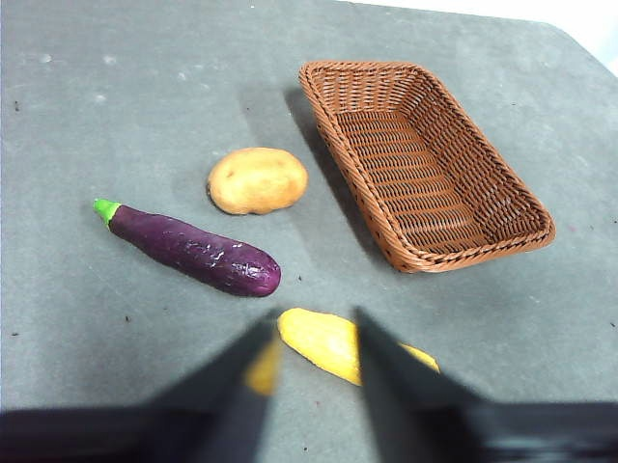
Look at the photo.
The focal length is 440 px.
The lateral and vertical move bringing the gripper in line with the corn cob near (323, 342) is 0.2 inches to the right and 4.7 inches down.
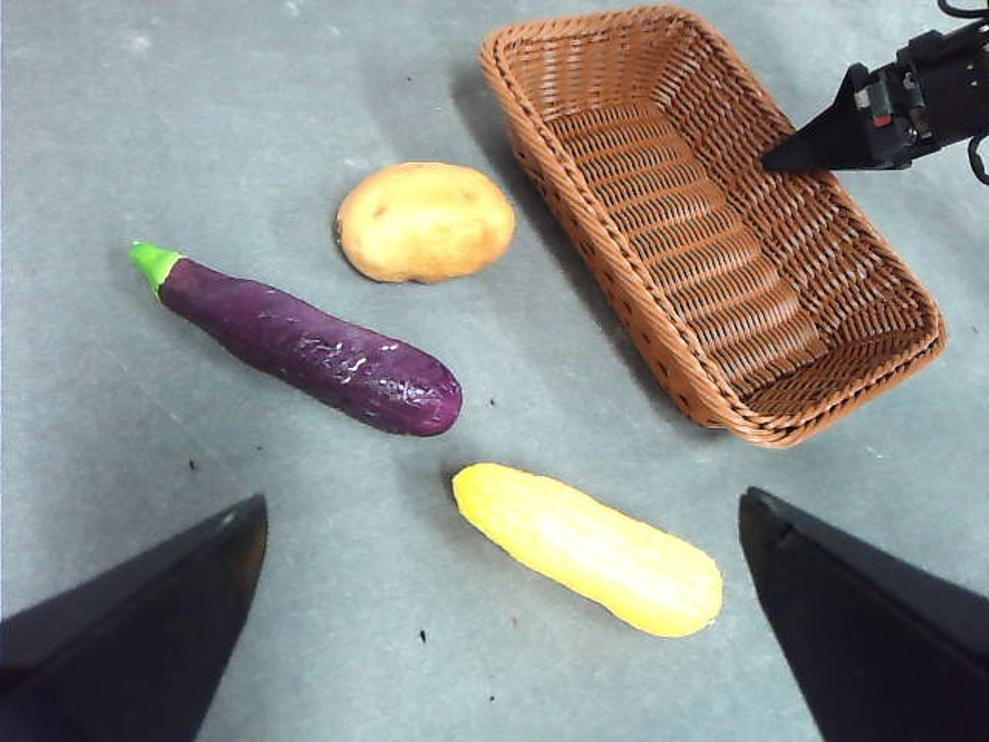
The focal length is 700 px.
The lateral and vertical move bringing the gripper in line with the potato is 1.6 inches to the left and 0.7 inches up.
